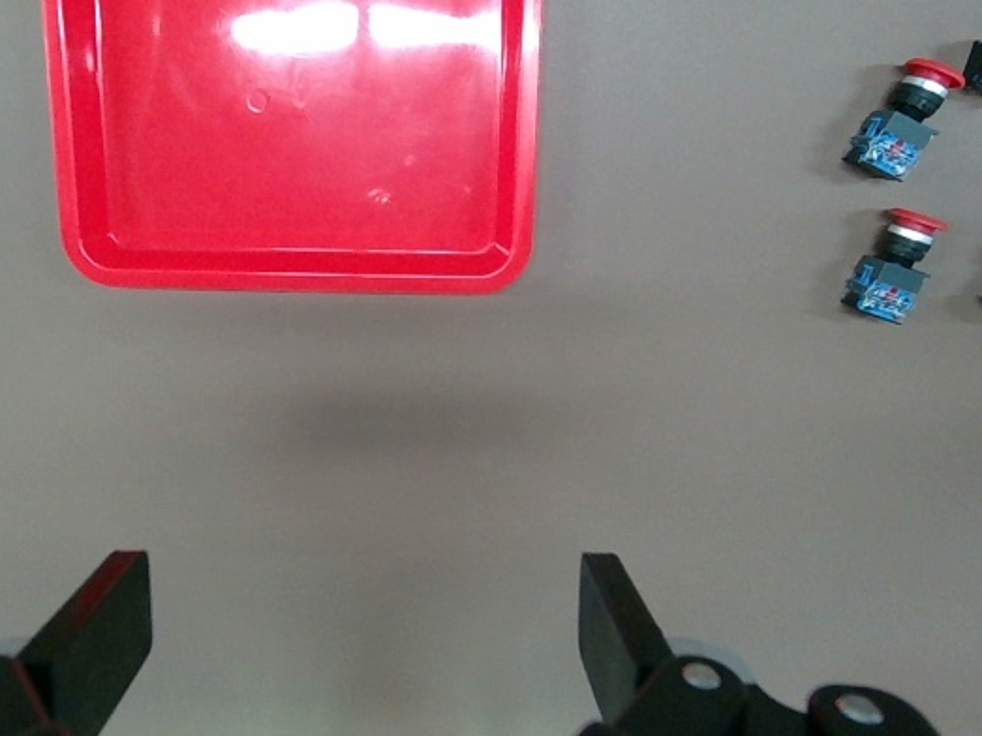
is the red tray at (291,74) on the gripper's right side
No.
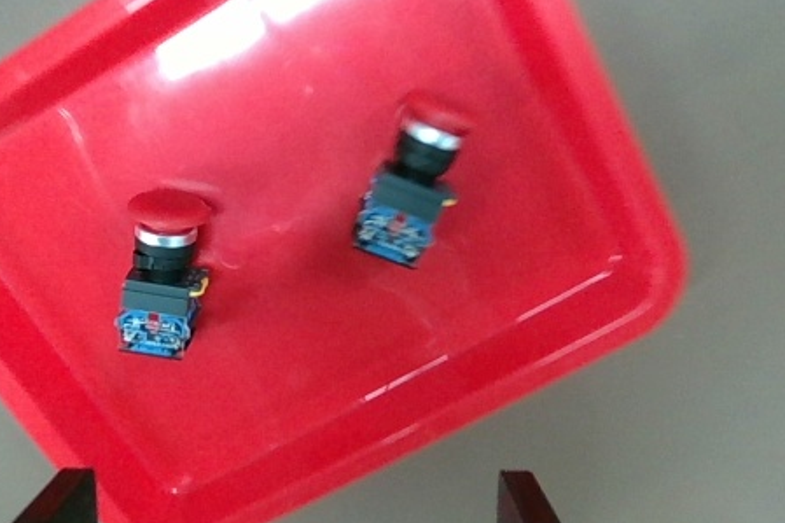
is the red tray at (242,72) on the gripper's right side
No.
